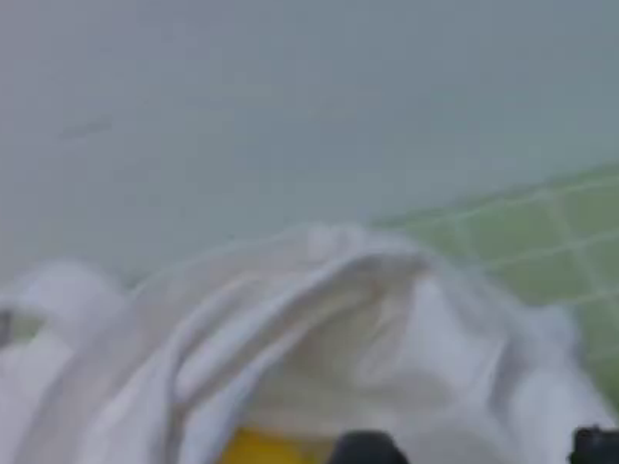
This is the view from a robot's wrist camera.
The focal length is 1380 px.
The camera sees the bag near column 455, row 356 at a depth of 45 cm.
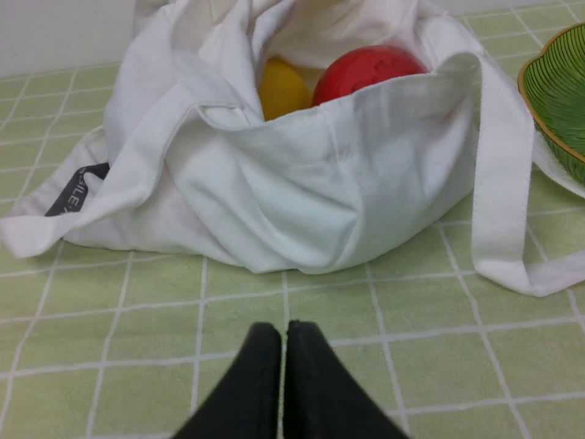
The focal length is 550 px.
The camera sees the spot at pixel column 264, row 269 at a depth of 32 cm.
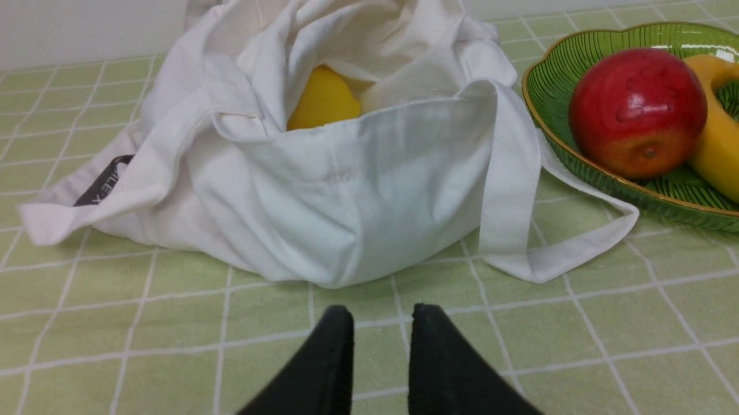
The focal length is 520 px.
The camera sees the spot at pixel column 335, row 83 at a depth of 35 cm.
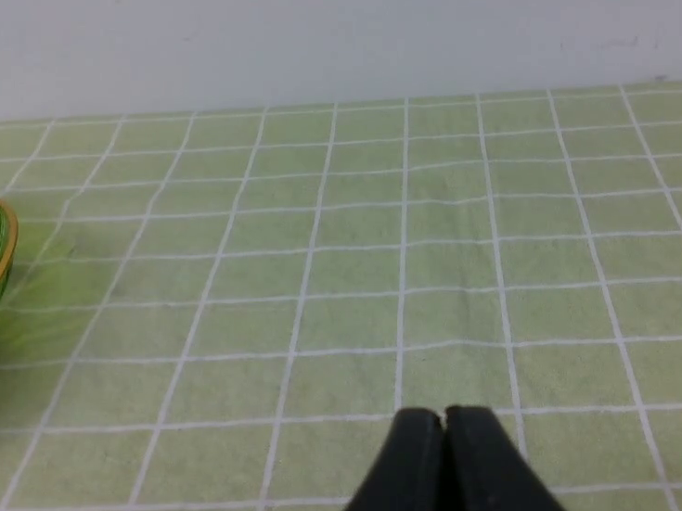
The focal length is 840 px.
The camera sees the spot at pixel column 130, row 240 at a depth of 46 cm.
